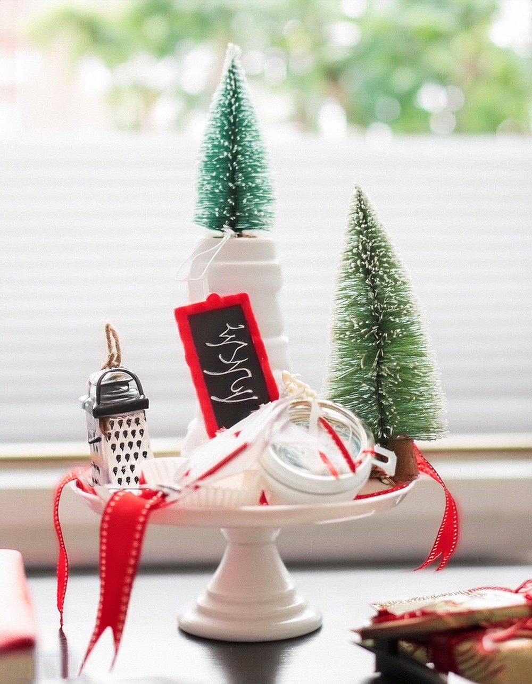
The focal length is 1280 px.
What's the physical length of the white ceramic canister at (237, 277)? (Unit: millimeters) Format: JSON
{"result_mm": 131}
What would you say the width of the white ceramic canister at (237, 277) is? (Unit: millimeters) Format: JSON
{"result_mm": 56}
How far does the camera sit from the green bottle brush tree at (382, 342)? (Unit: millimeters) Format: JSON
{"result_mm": 809}
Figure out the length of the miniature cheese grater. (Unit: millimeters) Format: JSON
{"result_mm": 72}
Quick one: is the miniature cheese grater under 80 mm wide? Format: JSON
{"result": true}
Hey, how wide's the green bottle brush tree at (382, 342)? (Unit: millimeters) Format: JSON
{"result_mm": 62}
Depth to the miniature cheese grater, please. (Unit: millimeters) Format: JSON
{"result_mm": 776}
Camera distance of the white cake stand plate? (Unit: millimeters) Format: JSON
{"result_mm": 788}
